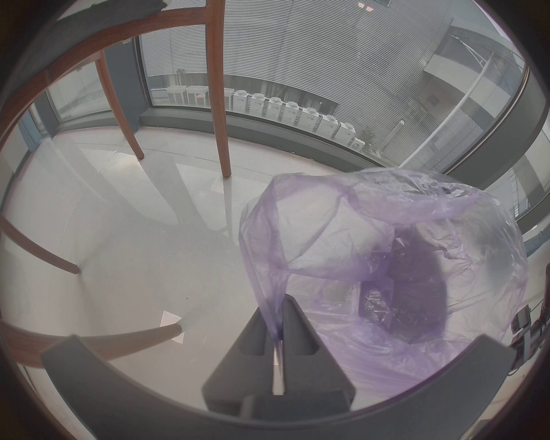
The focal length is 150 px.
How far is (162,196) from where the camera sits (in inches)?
14.01

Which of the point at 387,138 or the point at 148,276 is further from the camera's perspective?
the point at 387,138

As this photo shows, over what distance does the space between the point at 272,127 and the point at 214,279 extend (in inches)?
20.69

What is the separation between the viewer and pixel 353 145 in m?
0.523

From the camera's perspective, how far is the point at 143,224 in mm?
314

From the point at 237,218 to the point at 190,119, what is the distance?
0.438m

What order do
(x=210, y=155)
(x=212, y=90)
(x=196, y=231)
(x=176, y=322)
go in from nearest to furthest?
(x=212, y=90) → (x=176, y=322) → (x=196, y=231) → (x=210, y=155)

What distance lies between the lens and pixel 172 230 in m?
0.326

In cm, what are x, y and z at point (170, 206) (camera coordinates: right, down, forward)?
(-28.1, -3.6, 35.0)

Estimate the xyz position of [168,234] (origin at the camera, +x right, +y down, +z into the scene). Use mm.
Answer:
(-264, 34, 320)

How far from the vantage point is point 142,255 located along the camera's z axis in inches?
11.17

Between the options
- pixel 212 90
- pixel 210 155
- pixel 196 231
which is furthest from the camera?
pixel 210 155

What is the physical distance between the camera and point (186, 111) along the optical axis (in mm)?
457

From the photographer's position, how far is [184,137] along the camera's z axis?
0.464 metres

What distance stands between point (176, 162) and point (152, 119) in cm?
30.6

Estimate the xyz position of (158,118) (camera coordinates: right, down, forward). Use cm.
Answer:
(-47.7, -41.8, 43.7)

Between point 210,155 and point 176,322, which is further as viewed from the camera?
point 210,155

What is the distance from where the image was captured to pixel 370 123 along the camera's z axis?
430 millimetres

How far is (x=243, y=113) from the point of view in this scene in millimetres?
493

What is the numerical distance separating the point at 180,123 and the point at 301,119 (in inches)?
18.48

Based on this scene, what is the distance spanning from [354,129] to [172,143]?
68.1 centimetres

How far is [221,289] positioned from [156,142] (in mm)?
575

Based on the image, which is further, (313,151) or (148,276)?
(313,151)
